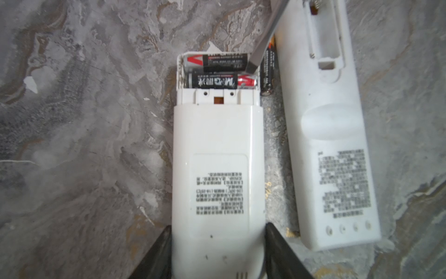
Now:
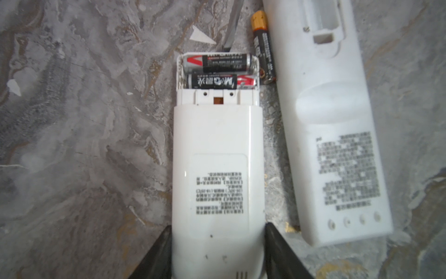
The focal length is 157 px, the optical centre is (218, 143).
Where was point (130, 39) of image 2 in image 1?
[150, 48]
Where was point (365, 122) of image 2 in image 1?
[359, 141]
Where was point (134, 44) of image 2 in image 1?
[153, 53]
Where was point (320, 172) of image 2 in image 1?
[320, 183]
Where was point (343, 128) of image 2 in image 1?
[341, 144]
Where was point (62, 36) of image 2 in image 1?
[83, 39]
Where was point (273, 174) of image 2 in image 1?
[277, 182]
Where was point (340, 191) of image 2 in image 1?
[337, 201]
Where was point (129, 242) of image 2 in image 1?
[138, 242]
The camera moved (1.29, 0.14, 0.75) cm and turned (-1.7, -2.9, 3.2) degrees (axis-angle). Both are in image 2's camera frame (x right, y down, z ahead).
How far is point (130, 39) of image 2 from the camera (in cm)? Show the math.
In image 1: (150, 48)
Lens distortion: small, but non-square pixels can throw off triangulation
Depth by eye ~ 11.0 cm
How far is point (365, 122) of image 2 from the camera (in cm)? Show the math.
In image 1: (359, 141)
Lens distortion: small
Corrected for the turn = (359, 141) rotated by (1.7, 2.9, -3.2) degrees = (374, 128)
Disparity in x = 374 - 365 = 9 px, too small to triangulate
Depth by eye ~ 8.8 cm
